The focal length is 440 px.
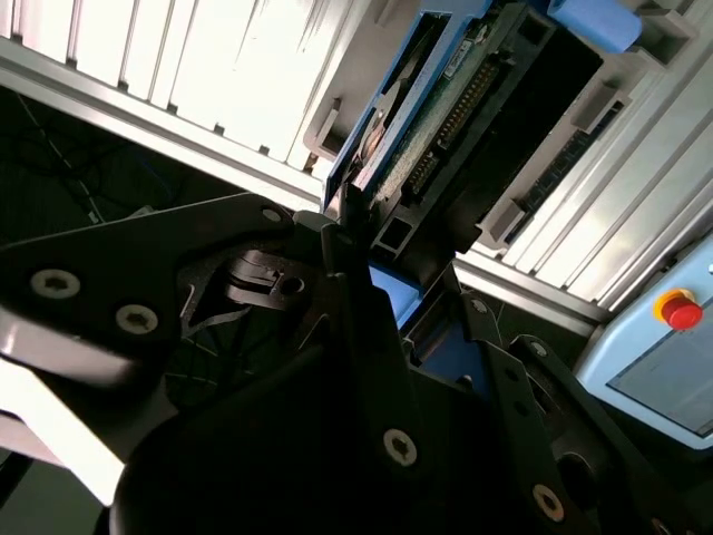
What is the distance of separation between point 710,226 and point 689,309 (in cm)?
8.4

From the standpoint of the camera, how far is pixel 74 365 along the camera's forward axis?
0.064 metres

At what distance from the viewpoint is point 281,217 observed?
0.365 feet

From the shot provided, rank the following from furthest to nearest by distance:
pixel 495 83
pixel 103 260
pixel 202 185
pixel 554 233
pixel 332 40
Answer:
pixel 202 185, pixel 554 233, pixel 332 40, pixel 495 83, pixel 103 260

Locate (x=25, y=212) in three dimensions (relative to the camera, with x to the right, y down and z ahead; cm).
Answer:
(-98.5, -15.8, 130.1)

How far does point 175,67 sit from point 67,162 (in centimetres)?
112.7

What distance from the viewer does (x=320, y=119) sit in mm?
355

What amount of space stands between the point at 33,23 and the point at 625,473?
441 millimetres

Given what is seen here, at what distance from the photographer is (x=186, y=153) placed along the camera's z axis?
1.225 feet

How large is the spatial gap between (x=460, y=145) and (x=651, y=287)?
391 millimetres

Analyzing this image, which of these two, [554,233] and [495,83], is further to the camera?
[554,233]

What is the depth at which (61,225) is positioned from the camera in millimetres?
1323

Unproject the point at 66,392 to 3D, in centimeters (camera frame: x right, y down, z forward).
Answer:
(-4.2, 1.9, 6.4)

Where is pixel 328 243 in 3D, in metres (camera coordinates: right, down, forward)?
(-0.007, -0.005, 0.112)

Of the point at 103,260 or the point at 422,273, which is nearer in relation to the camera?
the point at 103,260

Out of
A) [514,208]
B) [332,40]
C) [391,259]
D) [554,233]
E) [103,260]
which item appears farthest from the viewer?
[554,233]

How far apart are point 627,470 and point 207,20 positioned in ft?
1.201

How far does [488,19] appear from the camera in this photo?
4.52 inches

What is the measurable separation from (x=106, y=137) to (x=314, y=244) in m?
1.326

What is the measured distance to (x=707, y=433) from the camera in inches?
19.61

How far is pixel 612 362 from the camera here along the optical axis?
0.446 metres

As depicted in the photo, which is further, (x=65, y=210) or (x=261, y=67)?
(x=65, y=210)

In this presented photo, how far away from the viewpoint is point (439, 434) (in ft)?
0.264
